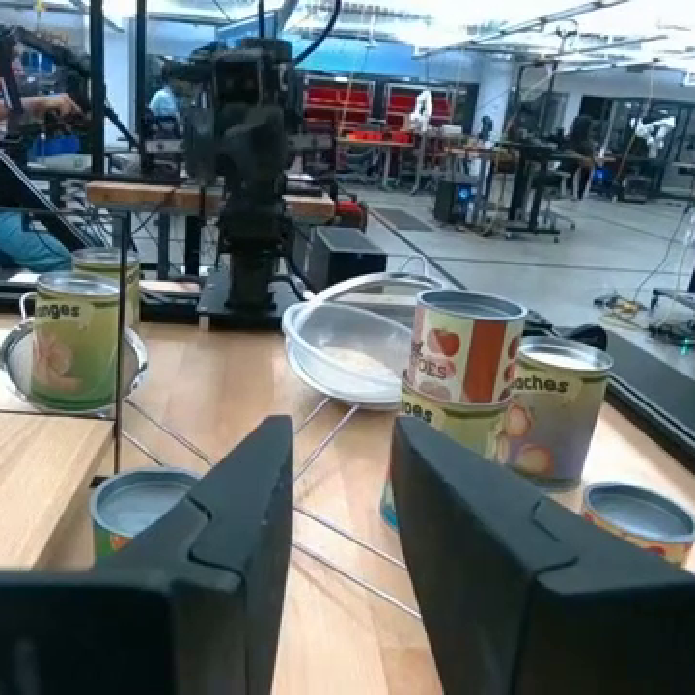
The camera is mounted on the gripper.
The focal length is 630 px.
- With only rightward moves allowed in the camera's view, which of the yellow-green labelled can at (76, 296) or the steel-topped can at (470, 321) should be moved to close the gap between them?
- the yellow-green labelled can
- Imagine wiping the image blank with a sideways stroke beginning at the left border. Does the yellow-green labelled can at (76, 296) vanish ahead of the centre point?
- yes
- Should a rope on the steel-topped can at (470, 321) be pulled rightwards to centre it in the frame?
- no
